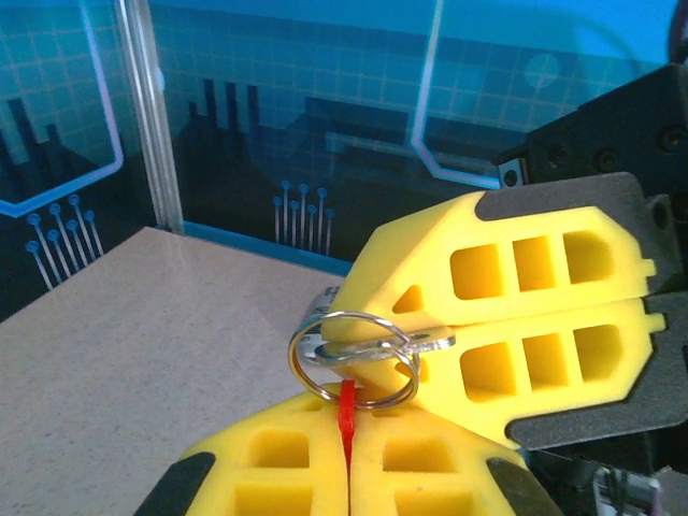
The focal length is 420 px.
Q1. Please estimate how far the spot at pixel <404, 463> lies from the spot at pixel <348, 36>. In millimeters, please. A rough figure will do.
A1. 654 millimeters.

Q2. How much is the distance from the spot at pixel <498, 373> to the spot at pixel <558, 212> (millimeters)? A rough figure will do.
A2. 33 millimeters.

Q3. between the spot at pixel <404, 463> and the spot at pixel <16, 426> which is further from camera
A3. The spot at pixel <16, 426>.

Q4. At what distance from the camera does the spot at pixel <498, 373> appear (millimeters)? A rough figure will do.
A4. 80 millimeters.

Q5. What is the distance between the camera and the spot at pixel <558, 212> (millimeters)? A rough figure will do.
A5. 80 millimeters.

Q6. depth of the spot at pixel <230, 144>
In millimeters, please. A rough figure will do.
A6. 781 millimeters.

